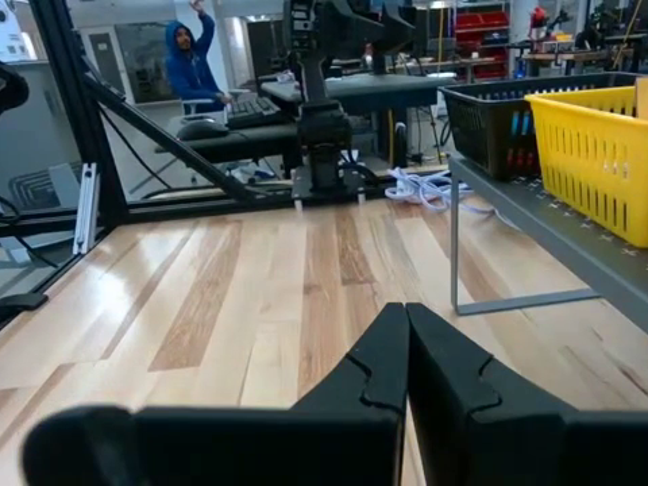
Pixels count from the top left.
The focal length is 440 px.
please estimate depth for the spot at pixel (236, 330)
440 millimeters
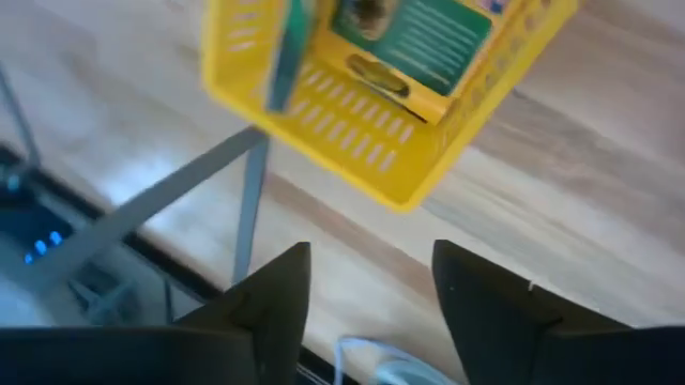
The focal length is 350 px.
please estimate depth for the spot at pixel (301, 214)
274 millimeters
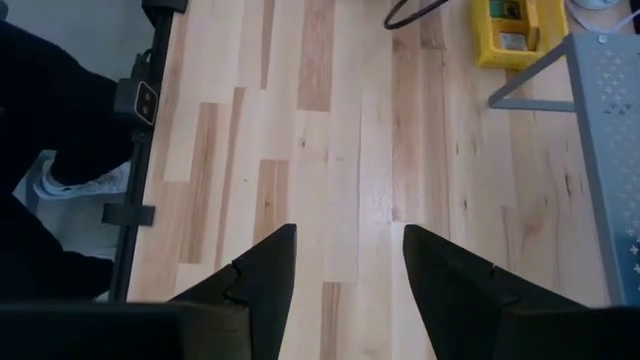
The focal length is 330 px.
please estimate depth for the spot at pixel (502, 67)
484 millimeters
